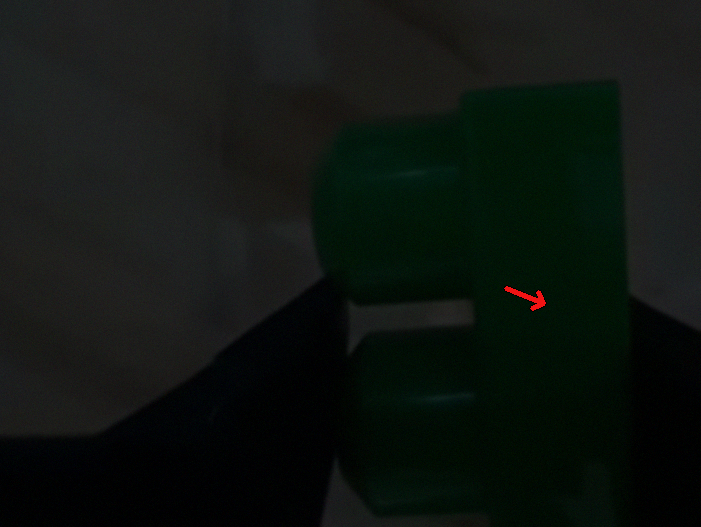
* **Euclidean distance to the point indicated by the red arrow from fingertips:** 3 cm
